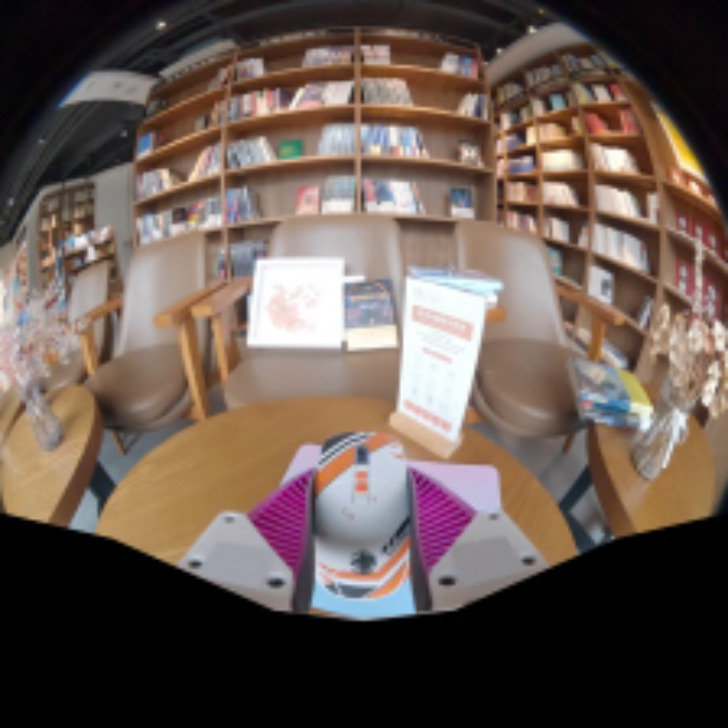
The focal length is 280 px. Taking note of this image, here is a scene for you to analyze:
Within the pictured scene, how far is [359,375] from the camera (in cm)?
70.7

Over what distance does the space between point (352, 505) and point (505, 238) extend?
1.086m

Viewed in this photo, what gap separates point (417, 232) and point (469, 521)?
2.012 m

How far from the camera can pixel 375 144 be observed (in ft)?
4.246

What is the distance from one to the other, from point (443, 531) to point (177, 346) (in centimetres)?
105.7

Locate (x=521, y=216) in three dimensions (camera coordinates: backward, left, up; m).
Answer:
(-2.612, -1.833, 1.712)

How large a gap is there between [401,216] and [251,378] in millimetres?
1346

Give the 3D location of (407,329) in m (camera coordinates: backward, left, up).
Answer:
(-0.344, -0.053, 0.040)

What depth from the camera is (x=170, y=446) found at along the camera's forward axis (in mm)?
340

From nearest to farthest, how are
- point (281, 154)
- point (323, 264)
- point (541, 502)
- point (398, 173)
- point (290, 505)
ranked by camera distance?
1. point (290, 505)
2. point (541, 502)
3. point (323, 264)
4. point (281, 154)
5. point (398, 173)

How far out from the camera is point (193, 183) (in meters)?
1.327

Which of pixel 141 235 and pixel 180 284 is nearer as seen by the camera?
pixel 180 284

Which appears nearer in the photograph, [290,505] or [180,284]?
[290,505]

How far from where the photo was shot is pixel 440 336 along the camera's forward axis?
1.021 feet

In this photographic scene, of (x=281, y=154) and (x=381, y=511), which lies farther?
(x=281, y=154)

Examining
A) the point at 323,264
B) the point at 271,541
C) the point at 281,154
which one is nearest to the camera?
the point at 271,541

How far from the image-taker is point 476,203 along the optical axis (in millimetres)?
1723

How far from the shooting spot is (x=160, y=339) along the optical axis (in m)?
0.881

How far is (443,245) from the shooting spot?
6.146ft

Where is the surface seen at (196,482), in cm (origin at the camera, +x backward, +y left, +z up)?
(-29.5, 21.6, -15.4)

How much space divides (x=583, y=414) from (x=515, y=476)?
0.216 meters

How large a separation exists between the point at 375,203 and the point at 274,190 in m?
0.734

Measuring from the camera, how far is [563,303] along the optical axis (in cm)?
219.9
